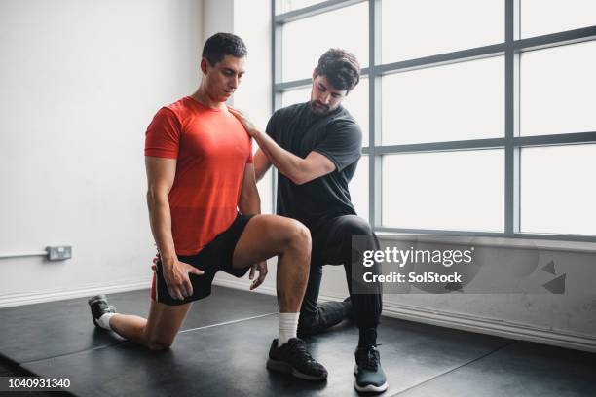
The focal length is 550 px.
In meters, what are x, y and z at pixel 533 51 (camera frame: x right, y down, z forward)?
(1.26, -0.79, 2.96)

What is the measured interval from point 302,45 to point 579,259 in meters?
2.53

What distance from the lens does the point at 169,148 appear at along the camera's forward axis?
2031 mm

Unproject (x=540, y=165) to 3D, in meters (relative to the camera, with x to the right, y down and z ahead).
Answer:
(1.28, -0.17, 2.92)

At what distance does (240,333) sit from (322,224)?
2.54 ft

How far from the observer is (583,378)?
2.14 meters

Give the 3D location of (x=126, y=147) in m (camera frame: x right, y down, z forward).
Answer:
(-1.23, -0.37, 3.95)

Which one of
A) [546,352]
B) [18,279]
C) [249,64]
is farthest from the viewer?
[249,64]

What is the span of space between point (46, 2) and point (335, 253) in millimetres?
2594

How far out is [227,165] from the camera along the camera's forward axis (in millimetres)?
2191

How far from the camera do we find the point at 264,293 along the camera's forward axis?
3.92m

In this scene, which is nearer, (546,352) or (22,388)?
(22,388)

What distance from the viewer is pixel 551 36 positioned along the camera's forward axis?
283cm

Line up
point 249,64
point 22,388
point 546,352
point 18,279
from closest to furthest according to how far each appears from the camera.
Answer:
point 22,388, point 546,352, point 18,279, point 249,64

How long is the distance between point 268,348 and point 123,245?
1900 millimetres

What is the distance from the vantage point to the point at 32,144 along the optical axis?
11.3 feet

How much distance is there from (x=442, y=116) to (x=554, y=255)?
1.09 metres

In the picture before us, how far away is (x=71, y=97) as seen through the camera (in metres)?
3.65

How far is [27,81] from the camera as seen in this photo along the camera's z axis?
344cm

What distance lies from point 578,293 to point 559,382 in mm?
601

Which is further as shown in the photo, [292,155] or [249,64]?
[249,64]

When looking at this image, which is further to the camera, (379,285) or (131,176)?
(131,176)

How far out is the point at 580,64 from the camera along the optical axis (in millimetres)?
2803
